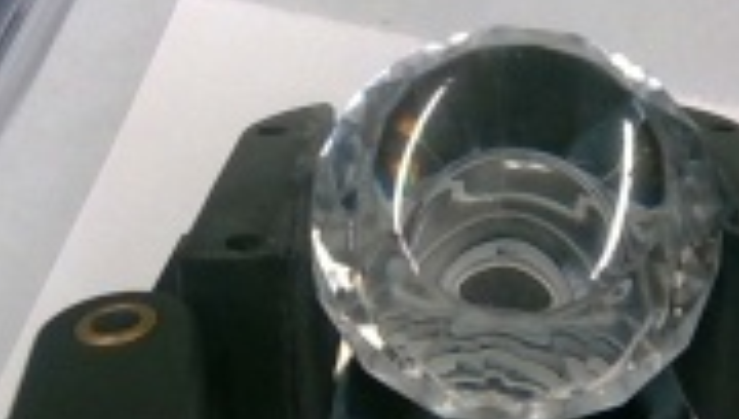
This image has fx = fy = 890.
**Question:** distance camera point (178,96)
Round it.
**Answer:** 15 cm

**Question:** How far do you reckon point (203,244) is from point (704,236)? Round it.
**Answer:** 5 cm

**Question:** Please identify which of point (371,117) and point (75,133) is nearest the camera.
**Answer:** point (371,117)

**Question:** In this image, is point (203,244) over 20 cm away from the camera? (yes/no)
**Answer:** no

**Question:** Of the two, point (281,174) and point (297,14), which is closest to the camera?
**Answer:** point (281,174)

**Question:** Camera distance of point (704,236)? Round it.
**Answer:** 9 cm

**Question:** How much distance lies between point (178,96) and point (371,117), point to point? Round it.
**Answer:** 7 cm

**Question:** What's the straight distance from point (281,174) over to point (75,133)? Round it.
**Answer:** 7 cm

